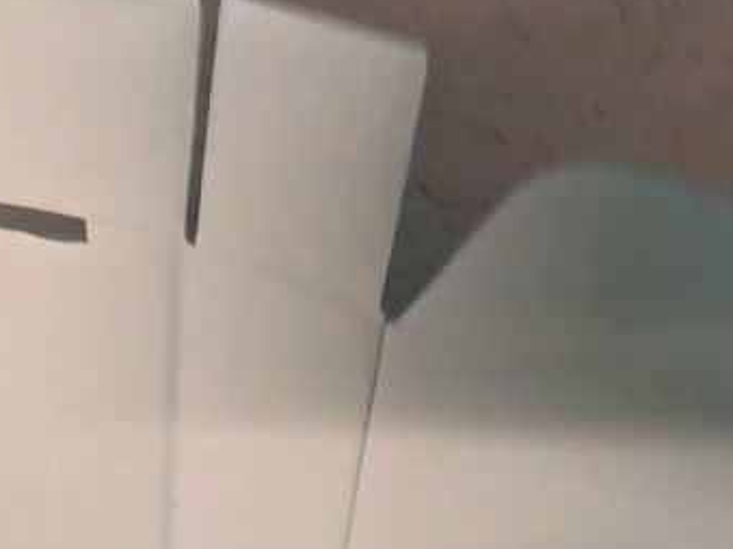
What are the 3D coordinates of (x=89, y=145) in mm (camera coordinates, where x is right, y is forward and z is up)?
(-48, 159, 23)

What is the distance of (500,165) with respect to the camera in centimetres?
25.6

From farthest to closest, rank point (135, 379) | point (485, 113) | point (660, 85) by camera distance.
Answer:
point (485, 113) → point (660, 85) → point (135, 379)

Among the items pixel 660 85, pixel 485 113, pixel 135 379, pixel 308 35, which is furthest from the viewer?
pixel 485 113

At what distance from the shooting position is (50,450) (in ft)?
0.604

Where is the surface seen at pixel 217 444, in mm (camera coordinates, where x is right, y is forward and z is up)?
(-30, 176, -34)

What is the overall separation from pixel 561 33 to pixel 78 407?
171 mm

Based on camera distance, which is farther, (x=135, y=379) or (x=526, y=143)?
(x=526, y=143)

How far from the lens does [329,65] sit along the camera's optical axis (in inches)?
5.67

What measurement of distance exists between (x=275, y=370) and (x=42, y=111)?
0.200ft

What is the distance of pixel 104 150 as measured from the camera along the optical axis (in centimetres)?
15.9

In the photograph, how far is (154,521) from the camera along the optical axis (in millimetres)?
192

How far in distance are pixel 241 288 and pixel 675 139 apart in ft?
0.462

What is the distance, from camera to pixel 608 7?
0.250 metres

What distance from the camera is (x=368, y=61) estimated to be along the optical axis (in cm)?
14.3

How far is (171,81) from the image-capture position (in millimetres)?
152

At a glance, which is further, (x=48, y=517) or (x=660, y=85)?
(x=660, y=85)

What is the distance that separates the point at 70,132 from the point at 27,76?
0.011 m

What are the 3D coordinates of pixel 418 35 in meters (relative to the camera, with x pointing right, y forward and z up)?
(0.017, 0.275, 0.076)

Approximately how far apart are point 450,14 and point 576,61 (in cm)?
4.5

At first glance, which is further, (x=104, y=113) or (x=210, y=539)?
(x=210, y=539)

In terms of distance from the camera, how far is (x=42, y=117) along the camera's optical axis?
0.520 feet
